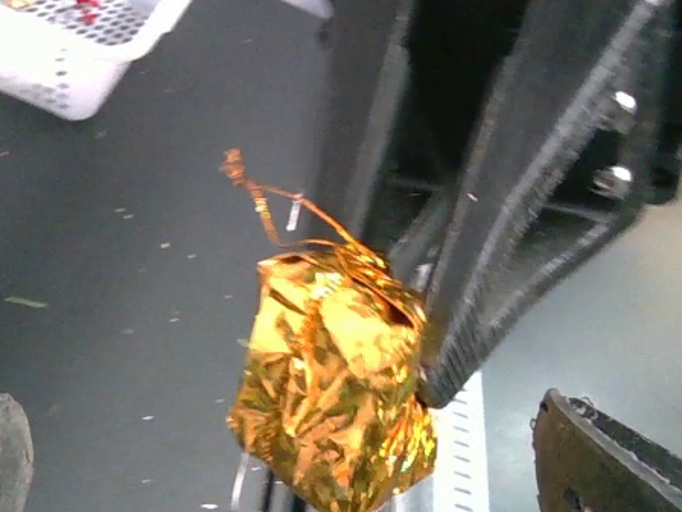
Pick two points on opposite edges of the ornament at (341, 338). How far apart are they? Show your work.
Physical size: about 3.0 cm
Opposite edges: (248, 341), (420, 337)
Apparent size = sqrt((420 - 248)^2 + (341 - 337)^2) = 172 px
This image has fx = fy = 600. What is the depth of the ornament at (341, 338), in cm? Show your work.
Distance from the camera = focal length * physical size / apparent size = 600 * 3.0 / 172 = 10.5 cm
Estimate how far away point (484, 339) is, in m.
0.114
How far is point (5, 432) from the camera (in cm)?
8.7
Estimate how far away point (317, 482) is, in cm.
9.8
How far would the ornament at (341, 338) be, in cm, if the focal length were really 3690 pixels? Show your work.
Distance from the camera = focal length * physical size / apparent size = 3690 * 3.0 / 172 = 64.4 cm
